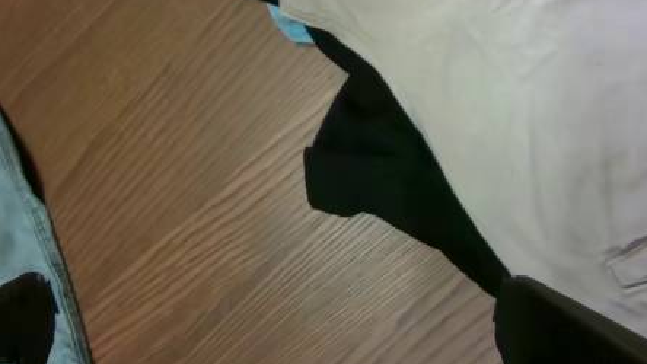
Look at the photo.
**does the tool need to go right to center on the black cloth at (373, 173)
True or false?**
True

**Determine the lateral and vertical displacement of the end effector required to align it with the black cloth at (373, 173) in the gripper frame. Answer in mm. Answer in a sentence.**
The in-plane displacement from the gripper axis to the black cloth at (373, 173) amounts to 68 mm right and 95 mm down.

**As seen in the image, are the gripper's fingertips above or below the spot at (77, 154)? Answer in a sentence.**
In the image, the gripper's fingertips are below the spot at (77, 154).

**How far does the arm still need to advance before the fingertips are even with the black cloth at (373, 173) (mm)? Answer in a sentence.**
The forward offset of the black cloth at (373, 173) from the gripper's fingertips along the gripper's axis is 215 mm.

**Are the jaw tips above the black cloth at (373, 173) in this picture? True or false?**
False.

